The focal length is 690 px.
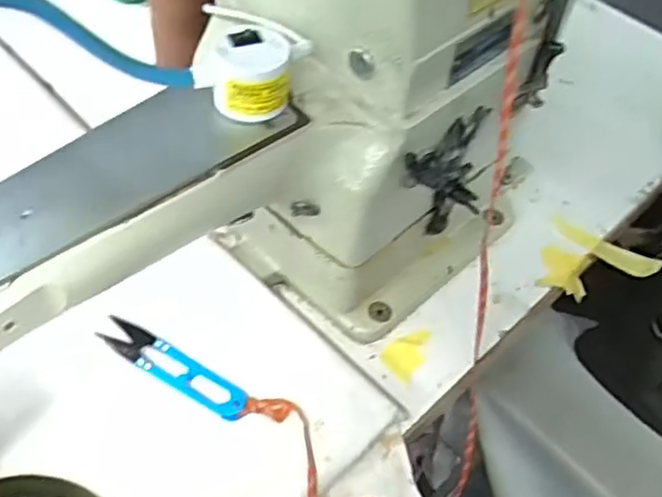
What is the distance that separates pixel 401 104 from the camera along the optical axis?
0.334 metres

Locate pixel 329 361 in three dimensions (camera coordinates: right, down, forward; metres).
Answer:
(-0.001, 0.065, 0.404)

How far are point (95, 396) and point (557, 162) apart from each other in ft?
1.496

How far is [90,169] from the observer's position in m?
0.307

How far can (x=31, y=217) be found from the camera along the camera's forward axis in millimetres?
289

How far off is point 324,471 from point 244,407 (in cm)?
5.5

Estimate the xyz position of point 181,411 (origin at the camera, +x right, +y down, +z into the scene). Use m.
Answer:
(-0.082, 0.089, 0.380)

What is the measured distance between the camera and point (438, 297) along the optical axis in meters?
0.466

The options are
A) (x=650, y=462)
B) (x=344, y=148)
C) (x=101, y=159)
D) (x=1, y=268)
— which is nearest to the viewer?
(x=1, y=268)

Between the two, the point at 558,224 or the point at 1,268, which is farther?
the point at 558,224

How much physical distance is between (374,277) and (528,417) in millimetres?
283

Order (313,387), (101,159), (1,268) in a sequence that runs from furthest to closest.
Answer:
(313,387) > (101,159) > (1,268)

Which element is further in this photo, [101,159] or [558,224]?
[558,224]

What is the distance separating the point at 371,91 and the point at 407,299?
0.166 m

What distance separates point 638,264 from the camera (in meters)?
0.485

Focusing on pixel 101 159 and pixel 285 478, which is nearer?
pixel 101 159

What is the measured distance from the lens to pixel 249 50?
320mm

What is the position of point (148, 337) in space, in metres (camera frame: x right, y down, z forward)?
(-0.107, 0.052, 0.409)

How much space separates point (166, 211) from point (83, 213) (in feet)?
0.115

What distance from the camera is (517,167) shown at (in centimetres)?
53.5

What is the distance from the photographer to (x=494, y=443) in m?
0.674

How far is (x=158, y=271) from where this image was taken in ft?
1.422

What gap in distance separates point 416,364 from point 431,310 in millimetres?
40
